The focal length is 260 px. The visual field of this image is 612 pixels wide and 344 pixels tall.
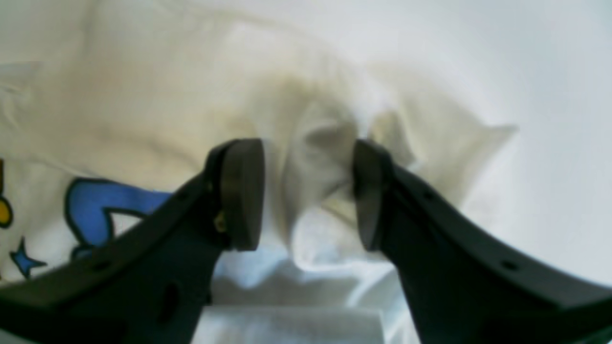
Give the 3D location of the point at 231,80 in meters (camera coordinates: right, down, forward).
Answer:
(-0.036, -0.043, 0.124)

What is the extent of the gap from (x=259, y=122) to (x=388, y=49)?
8.4cm

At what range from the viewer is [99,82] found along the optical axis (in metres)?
0.123

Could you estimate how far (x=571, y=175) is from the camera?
14.6 centimetres

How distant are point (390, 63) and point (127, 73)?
13.3 cm

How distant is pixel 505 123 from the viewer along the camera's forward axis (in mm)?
144

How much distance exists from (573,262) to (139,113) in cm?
25.0

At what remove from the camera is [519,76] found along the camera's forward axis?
5.61 inches

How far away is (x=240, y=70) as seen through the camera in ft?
0.409

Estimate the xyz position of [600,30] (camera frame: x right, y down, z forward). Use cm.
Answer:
(16.3, -7.9, 14.1)

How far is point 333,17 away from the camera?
5.67 inches

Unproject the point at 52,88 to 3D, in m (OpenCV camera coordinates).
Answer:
(-0.122, -0.040, 0.123)

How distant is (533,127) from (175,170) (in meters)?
0.191

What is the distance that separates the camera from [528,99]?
0.471 ft

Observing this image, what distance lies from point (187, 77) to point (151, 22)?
41mm

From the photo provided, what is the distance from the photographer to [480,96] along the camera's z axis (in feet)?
0.469

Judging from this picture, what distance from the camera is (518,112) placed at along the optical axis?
0.144 meters

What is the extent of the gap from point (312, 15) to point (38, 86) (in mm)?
140
